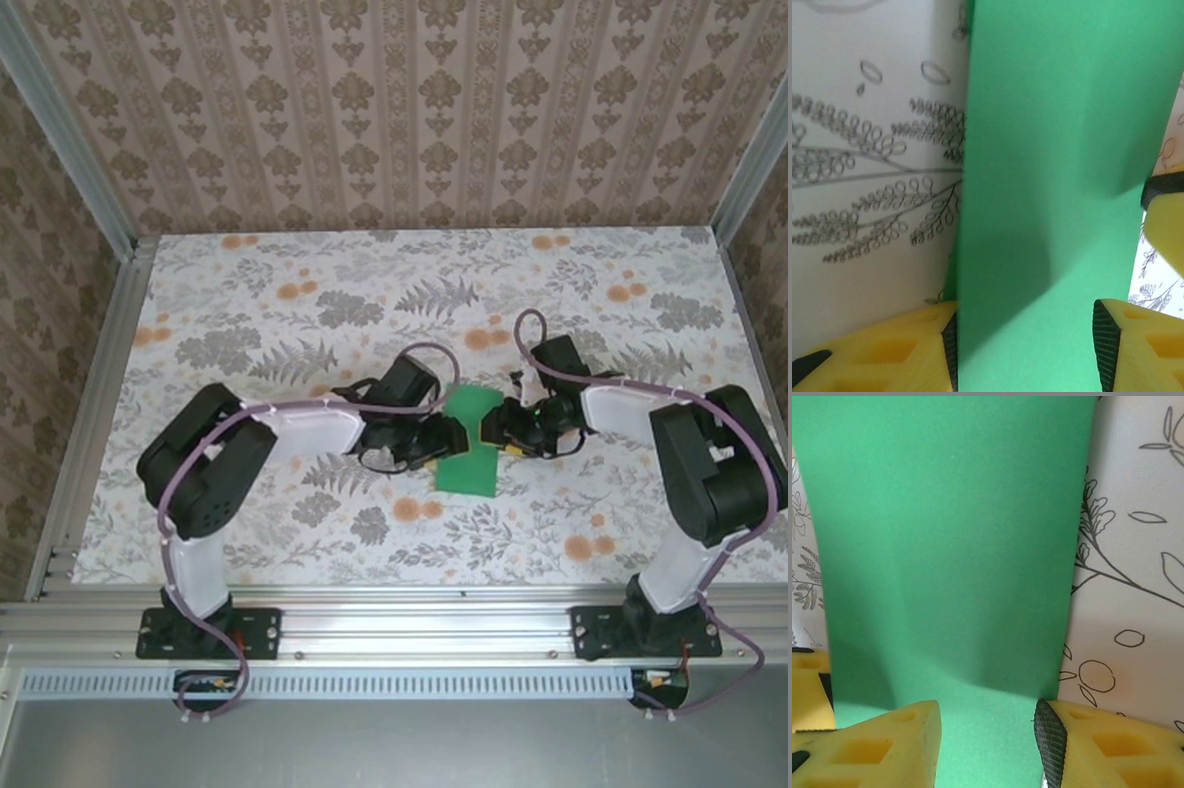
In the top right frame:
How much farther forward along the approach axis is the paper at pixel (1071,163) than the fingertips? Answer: 2.7 cm
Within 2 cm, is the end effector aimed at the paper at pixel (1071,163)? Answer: no
